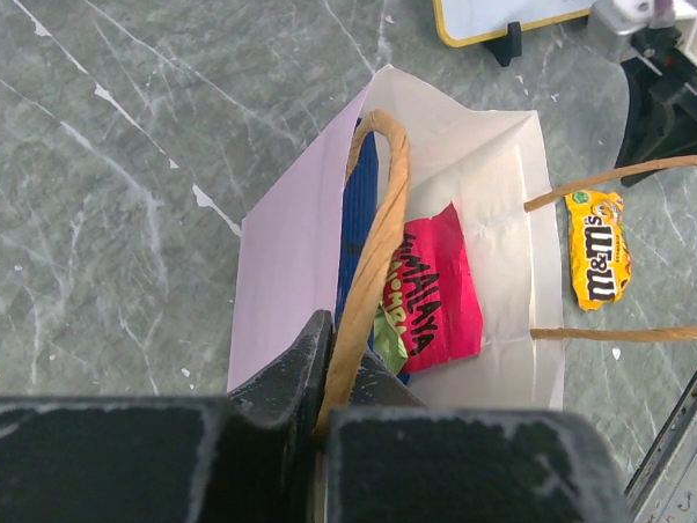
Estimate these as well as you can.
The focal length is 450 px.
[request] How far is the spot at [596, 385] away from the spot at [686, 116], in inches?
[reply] 8.9
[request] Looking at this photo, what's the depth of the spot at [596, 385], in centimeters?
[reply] 39.1
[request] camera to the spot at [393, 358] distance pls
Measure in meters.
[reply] 0.215
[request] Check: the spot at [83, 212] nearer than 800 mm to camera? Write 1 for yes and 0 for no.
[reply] 1
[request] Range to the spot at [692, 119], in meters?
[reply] 0.322
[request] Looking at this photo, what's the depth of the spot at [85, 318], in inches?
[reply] 12.7
